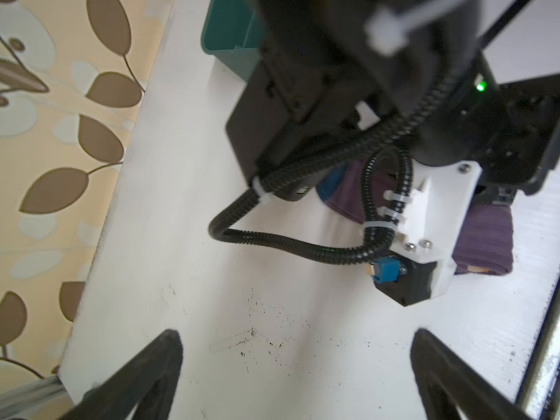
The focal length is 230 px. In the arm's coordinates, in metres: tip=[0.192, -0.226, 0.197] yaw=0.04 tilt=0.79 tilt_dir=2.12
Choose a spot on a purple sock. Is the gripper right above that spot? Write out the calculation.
Purple sock: at (485, 236)
Going straight down, the gripper lands at: (370, 291)
Error right in the picture ≈ 0.100 m
Error up in the picture ≈ 0.047 m
Picture right, in the arm's axes = (cos(yaw), sin(yaw)) = (cos(0.04), sin(0.04)) = (0.999, 0.040)
Picture up, in the arm's axes = (-sin(yaw), cos(yaw)) = (-0.040, 0.999)
Move = error right * picture right + error up * picture up = 0.100 * (0.999, 0.040) + 0.047 * (-0.040, 0.999) = (0.098, 0.051) m
Target = tip + move = (0.192, -0.226) + (0.098, 0.051) = (0.290, -0.175) m
Distance to move = sqrt(0.098^2 + 0.051^2) = 0.110 m
Lined up (within 0.02 m)? 0.110 >= 0.02, so no
